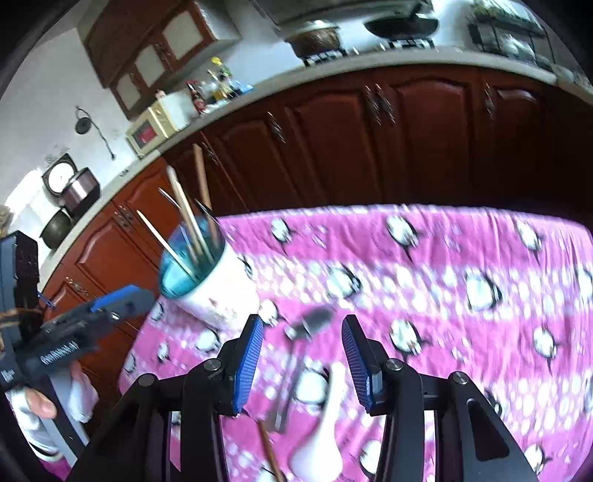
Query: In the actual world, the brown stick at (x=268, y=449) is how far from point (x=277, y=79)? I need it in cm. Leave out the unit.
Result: 98.6
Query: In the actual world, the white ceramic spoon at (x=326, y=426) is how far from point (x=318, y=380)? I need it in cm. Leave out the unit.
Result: 5.7
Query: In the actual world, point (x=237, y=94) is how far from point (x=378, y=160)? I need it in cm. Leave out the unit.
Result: 78.9
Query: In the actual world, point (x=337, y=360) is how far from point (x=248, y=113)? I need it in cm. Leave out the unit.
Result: 95.5
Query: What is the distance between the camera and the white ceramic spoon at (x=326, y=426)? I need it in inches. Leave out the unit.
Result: 7.6
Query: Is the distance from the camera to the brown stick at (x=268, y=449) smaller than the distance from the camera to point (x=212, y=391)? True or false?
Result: false
